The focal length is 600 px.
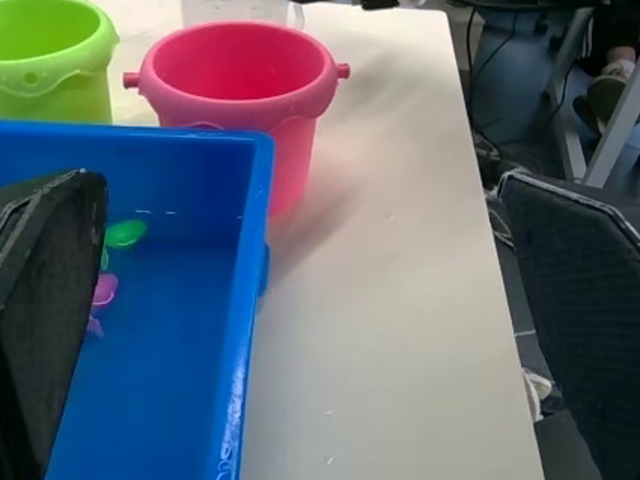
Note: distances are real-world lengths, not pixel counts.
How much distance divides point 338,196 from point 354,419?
0.165m

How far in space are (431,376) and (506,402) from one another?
36mm

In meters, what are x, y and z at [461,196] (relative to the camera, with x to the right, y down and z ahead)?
(0.093, -0.029, 0.400)

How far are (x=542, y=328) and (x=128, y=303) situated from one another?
24.2 centimetres

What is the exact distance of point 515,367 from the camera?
0.991 feet

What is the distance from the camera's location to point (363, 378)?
288 mm

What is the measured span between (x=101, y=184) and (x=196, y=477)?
0.174m

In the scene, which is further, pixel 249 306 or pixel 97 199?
pixel 249 306

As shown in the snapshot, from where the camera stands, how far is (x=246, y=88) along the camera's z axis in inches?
15.11

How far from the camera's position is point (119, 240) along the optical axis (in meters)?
0.318

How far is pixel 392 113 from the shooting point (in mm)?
456

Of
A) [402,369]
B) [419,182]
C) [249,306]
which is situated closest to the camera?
[249,306]

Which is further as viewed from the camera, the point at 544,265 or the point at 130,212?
the point at 130,212

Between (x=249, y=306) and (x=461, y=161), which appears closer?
(x=249, y=306)

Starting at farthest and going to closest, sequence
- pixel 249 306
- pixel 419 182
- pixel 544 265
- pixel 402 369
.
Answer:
pixel 419 182 > pixel 402 369 > pixel 249 306 > pixel 544 265

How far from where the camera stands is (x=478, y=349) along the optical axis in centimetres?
30.9

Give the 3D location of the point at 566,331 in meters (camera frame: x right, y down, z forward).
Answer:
(0.033, 0.012, 0.082)

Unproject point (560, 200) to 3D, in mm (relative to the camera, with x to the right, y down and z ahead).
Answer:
(33, -5, 85)

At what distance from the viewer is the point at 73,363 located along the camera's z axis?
79 mm

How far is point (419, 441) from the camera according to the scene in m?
0.266

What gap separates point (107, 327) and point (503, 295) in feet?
0.701

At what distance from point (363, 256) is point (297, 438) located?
126 mm

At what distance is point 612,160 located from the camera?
1323 mm
